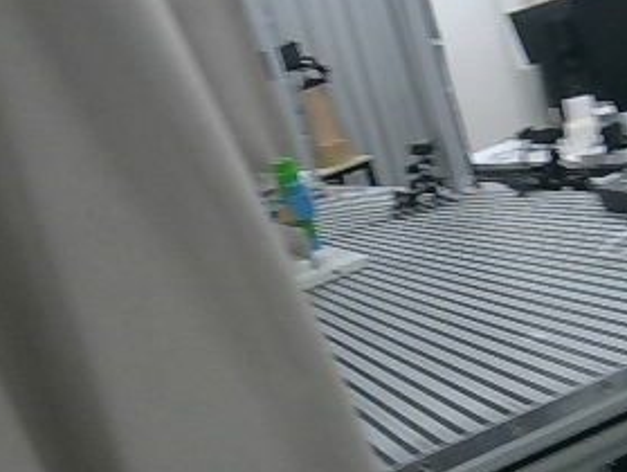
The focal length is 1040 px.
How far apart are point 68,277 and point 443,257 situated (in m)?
0.831

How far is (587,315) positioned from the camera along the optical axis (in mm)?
955

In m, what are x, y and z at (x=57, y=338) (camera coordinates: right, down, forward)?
(-0.164, 0.066, 0.683)

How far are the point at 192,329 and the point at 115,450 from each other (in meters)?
0.097

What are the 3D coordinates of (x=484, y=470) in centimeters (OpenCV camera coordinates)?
(12.6, 17.4, 75.8)

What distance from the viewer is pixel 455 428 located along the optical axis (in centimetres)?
79.7

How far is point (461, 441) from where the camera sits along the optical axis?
76.9 centimetres

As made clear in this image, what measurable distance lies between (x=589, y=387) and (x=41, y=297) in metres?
0.410

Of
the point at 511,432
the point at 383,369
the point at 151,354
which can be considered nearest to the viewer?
the point at 151,354

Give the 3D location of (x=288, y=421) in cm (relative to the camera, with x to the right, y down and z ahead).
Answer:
(-1.6, 11.9, 66.7)

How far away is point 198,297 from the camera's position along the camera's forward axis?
26.14 inches

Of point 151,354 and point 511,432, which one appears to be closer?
point 151,354

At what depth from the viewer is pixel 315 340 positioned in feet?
2.166

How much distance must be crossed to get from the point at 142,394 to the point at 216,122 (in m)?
0.177

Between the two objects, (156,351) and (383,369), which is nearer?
(156,351)

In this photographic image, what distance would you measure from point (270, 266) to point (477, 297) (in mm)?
543

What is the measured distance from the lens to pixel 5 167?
0.670m

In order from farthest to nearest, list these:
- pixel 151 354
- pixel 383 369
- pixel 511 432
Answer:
1. pixel 383 369
2. pixel 511 432
3. pixel 151 354

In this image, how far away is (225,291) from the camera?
2.173 feet

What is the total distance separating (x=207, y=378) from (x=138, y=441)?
0.059 m

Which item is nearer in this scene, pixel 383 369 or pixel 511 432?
pixel 511 432

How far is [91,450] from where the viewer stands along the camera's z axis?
68.3cm

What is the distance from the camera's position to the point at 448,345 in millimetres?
1013
